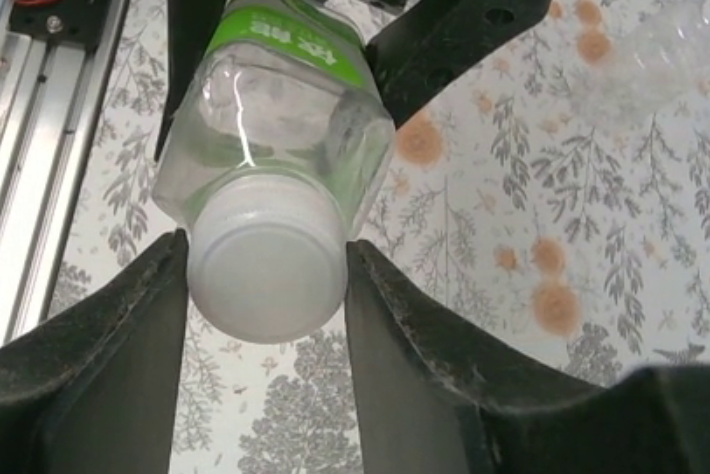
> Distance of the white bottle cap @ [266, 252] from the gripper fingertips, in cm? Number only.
1.3
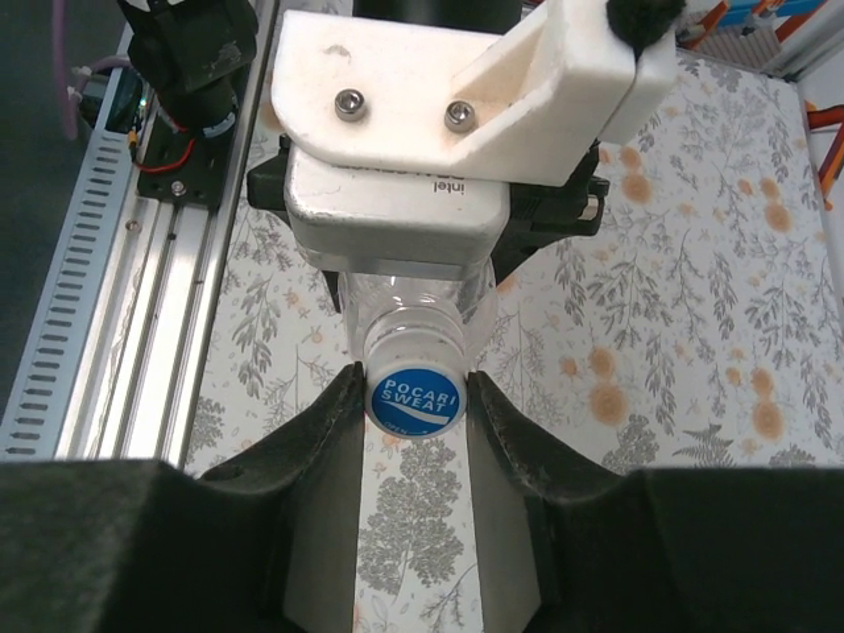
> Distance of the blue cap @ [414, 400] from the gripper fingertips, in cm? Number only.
0.8
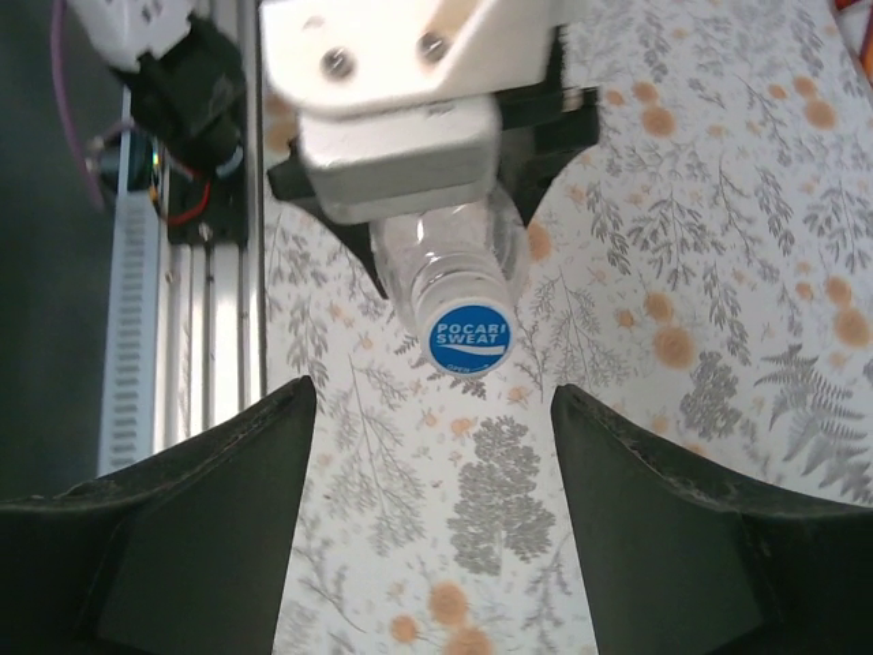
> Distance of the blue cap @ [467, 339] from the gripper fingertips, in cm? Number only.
2.0
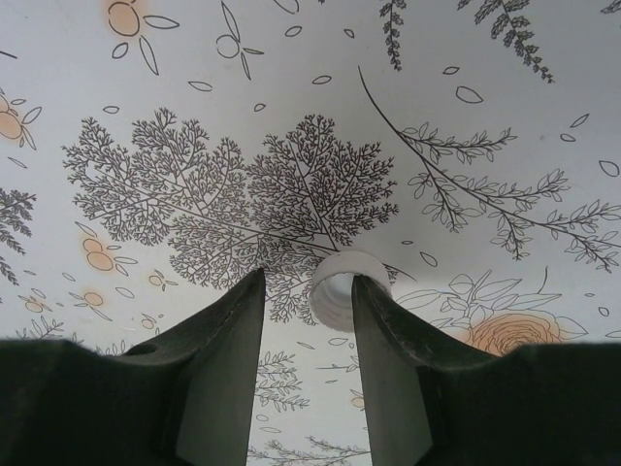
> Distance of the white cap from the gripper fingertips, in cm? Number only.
1.4
